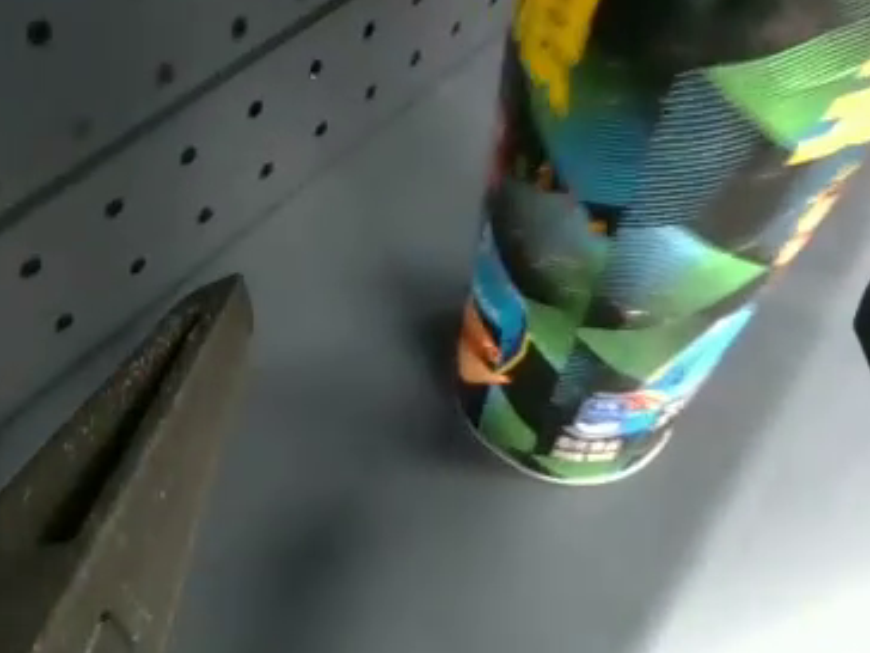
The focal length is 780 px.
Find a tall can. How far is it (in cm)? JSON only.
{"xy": [734, 29], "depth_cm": 10.0}
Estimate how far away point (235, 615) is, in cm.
17.5
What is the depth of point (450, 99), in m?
0.292
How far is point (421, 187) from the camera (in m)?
0.261
